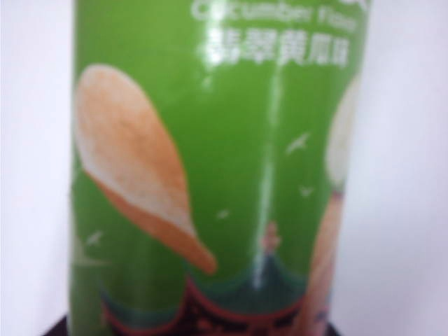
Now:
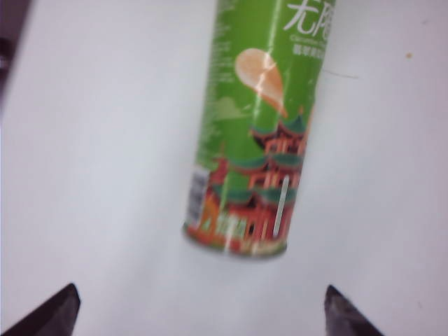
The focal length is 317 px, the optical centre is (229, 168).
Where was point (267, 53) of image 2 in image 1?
moved
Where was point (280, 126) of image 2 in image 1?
moved
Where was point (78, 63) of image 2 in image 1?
out of view
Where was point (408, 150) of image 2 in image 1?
out of view
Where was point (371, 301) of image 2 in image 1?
out of view
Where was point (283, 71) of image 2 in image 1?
moved
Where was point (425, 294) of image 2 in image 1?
out of view
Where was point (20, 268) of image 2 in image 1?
out of view
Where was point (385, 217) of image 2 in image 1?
out of view
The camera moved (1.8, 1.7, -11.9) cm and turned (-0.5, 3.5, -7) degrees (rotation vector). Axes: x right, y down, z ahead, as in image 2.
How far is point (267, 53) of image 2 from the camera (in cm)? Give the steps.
Same point in image 1: it moved, so can't triangulate
Depth ≈ 14.9 cm
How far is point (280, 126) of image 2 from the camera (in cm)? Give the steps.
Same point in image 1: it moved, so can't triangulate
Depth ≈ 15.6 cm
